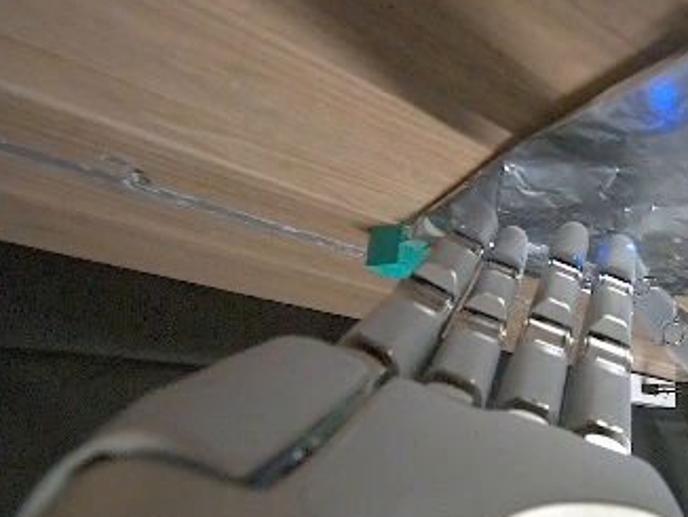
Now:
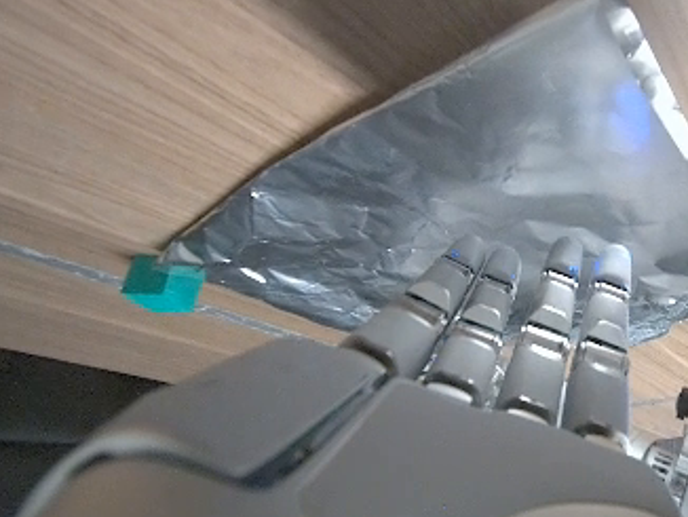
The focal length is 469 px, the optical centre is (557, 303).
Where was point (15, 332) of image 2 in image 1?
[256, 283]
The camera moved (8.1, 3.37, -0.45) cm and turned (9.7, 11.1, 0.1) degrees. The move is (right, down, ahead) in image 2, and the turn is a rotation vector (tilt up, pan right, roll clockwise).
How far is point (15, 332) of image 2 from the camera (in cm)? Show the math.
Match in image 1: (256, 283)
Lens distortion: small
With the camera's turn undone = (256, 283) rotated by (-9.7, -11.1, -0.1) degrees = (104, 367)
Disparity in x = 104 - 15 = 89 px
Pixels from centre = 104 - 557 = -453 px
Depth = (focal length * move right - pixels from centre * move ahead) / disparity = (469 * 8.1 - (-453) * (-0.45)) / 89 = (3798.9 - 203.85) / 89 = 3595.05 / 89 = 40.4 cm
